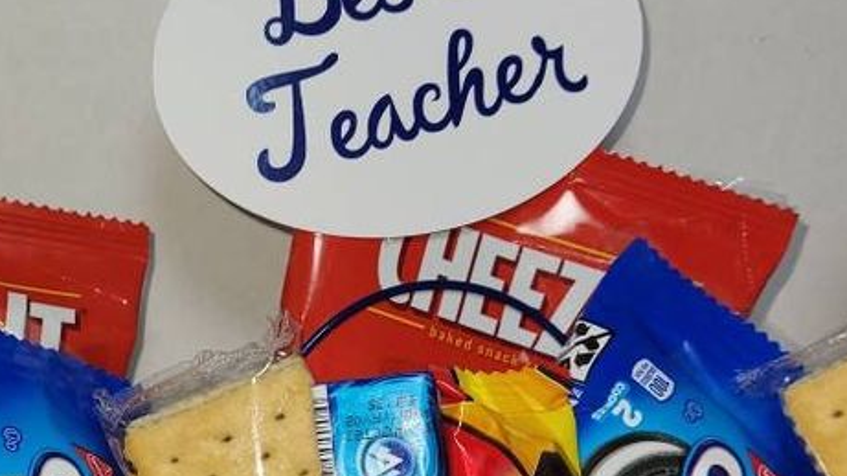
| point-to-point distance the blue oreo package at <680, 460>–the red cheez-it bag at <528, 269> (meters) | 0.075 |
